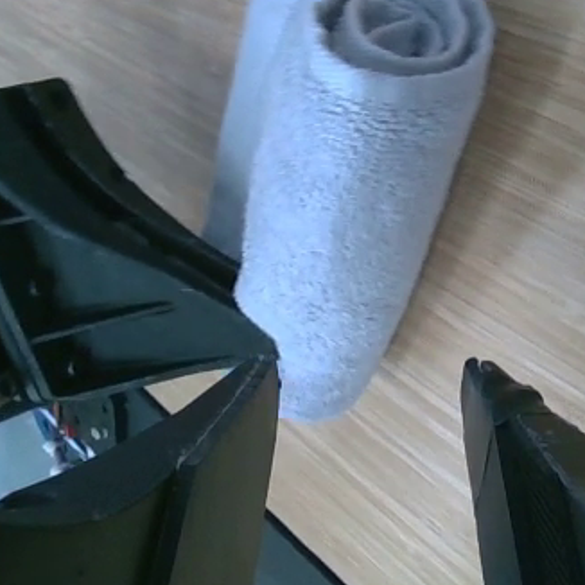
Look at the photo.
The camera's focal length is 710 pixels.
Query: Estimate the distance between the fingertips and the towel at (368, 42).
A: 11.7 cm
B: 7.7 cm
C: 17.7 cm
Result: B
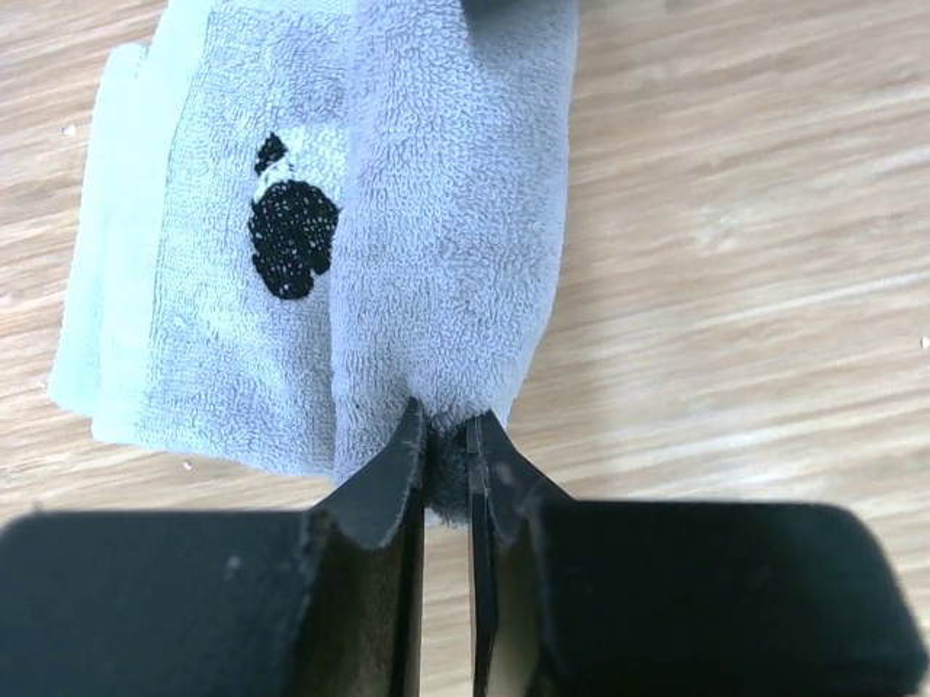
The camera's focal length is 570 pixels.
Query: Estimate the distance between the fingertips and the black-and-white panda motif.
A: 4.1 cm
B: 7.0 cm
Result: B
